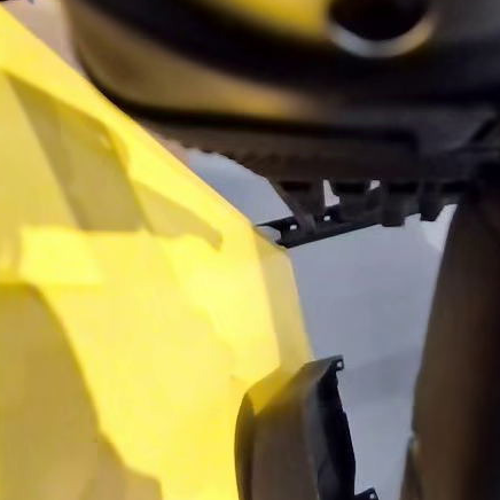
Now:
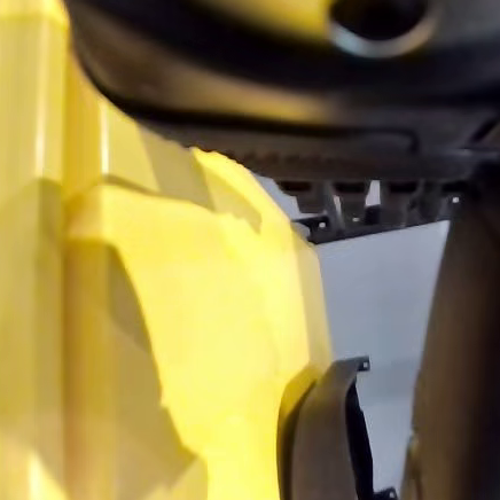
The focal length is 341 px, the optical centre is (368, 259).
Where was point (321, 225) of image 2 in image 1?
[292, 227]
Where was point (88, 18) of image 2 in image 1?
on the gripper
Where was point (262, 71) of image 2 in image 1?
on the gripper
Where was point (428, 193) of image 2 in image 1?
on the gripper
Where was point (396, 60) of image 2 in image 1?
on the gripper
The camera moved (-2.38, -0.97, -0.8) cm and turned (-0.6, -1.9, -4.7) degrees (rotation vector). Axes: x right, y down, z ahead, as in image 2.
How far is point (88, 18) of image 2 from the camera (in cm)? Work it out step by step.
Match in image 1: it moves with the camera, so can't triangulate
Depth by eye ≈ 3.9 cm
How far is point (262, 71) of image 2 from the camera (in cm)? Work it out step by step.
Match in image 1: it moves with the camera, so can't triangulate
Depth by eye ≈ 4.2 cm
